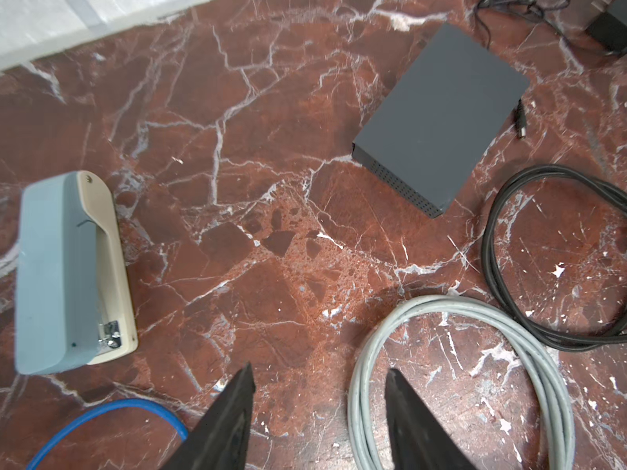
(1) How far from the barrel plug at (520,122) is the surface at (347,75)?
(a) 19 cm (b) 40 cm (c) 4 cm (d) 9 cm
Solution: a
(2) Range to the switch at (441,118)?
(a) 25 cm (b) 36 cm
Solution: a
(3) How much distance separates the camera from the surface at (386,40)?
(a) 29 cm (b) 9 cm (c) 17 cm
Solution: a
